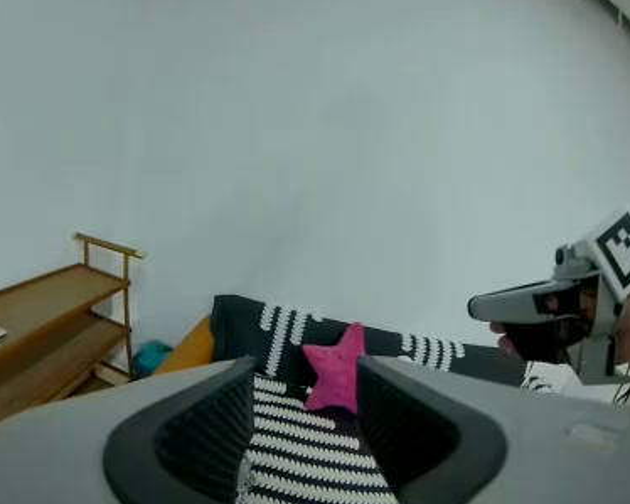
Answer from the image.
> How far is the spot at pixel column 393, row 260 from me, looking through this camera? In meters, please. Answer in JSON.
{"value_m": 1.015}
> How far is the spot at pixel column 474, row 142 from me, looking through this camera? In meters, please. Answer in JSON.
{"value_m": 0.887}
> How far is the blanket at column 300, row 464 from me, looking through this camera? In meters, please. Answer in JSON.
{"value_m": 0.669}
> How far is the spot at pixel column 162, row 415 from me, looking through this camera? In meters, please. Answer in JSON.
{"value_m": 0.062}
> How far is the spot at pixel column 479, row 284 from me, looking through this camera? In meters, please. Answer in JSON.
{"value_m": 1.026}
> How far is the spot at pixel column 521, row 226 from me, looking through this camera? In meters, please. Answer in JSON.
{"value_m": 0.958}
